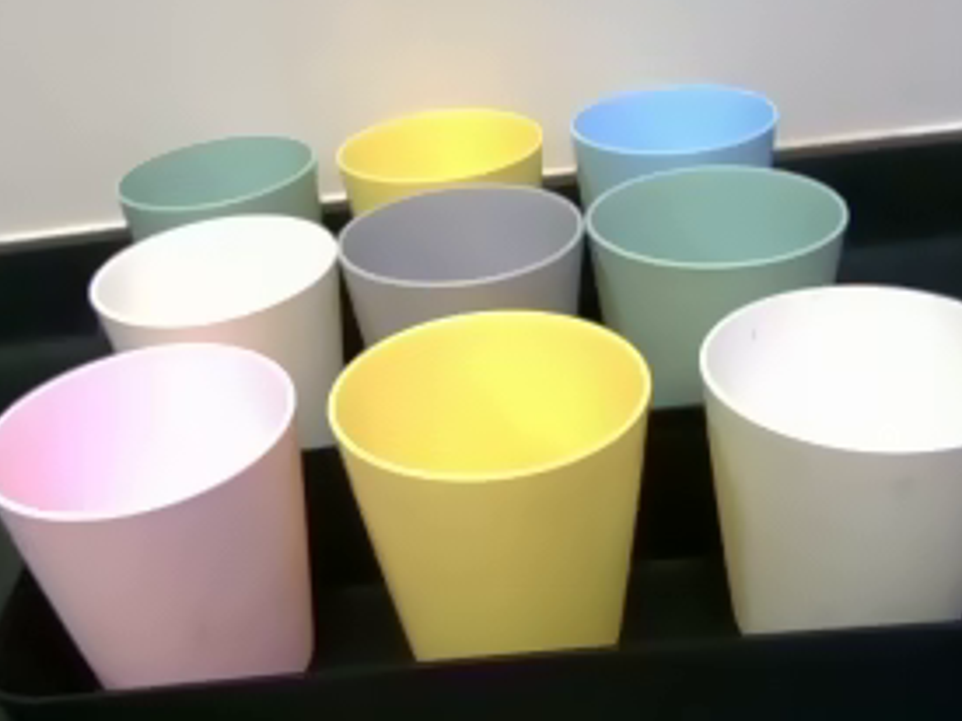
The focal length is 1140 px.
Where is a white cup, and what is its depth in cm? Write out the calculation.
Position in the image: (872, 383)
Opposite edges: (869, 288), (890, 620)
Apparent size = √((890 - 869)² + (620 - 288)²) = 333 px
Real size ≈ 8.0 cm
Distance from the camera = focal length × real size / apparent size = 1140 × 8.0 / 333 = 27.4 cm
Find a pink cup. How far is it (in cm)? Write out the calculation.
Position in the image: (141, 456)
Opposite edges: (128, 355), (161, 683)
Apparent size = √((161 - 128)² + (683 - 355)²) = 330 px
Real size ≈ 8.4 cm
Distance from the camera = focal length × real size / apparent size = 1140 × 8.4 / 330 = 29.0 cm
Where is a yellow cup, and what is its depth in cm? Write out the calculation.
Position in the image: (491, 404)
Opposite edges: (482, 312), (511, 654)
Apparent size = √((511 - 482)² + (654 - 312)²) = 343 px
Real size ≈ 8.8 cm
Distance from the camera = focal length × real size / apparent size = 1140 × 8.8 / 343 = 29.2 cm
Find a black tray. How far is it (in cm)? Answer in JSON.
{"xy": [701, 687], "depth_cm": 26.8}
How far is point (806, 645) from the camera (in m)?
0.259
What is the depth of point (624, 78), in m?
0.470
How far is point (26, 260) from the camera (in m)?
0.491
